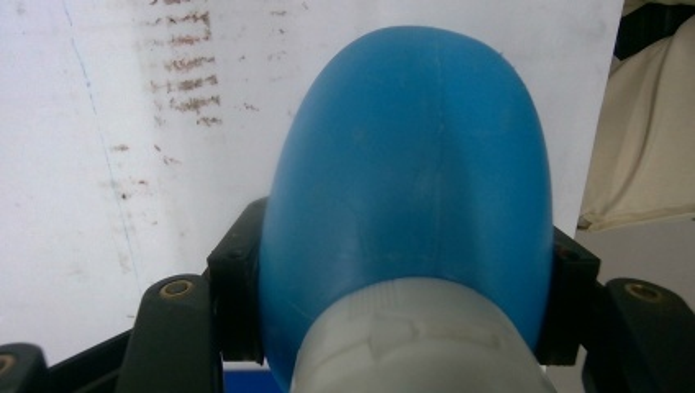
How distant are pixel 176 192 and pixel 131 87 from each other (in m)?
0.065

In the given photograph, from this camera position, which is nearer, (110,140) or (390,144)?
(390,144)

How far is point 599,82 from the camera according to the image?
8.23 inches

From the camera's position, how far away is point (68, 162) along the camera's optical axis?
214 millimetres

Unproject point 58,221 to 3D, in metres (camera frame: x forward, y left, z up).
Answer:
(0.225, 0.185, -0.016)

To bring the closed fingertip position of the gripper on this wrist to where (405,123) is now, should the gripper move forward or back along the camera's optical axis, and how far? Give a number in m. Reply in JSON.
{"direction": "back", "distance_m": 0.039}

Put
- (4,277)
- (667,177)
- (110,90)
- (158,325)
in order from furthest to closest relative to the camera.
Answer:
(667,177), (4,277), (110,90), (158,325)

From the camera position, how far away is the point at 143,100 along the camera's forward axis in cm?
20.5

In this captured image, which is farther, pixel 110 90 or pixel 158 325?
pixel 110 90

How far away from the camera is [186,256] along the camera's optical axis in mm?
235

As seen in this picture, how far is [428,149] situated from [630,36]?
1.515 ft

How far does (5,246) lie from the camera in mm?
230

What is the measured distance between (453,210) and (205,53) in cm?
18.3

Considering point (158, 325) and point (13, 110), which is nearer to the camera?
point (158, 325)

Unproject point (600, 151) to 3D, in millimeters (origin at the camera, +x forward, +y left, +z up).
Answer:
(341, -244, 44)

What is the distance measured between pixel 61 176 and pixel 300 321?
224 millimetres

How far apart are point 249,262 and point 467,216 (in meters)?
0.049

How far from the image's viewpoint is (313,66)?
203mm

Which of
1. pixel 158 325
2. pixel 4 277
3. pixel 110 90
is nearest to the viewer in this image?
pixel 158 325

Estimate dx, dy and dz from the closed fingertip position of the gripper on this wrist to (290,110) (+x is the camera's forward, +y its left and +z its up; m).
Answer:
(0.096, 0.043, 0.059)

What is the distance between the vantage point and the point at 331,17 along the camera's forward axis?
7.67 inches

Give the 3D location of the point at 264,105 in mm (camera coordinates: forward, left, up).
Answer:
(208, 49, 54)

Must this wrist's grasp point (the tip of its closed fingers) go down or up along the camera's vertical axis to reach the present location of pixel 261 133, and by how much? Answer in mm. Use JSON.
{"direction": "up", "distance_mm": 46}

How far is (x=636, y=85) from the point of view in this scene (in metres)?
0.356

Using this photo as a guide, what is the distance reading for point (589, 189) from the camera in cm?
34.9

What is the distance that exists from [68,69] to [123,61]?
0.032 metres

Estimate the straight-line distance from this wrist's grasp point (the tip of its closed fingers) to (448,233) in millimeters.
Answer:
44
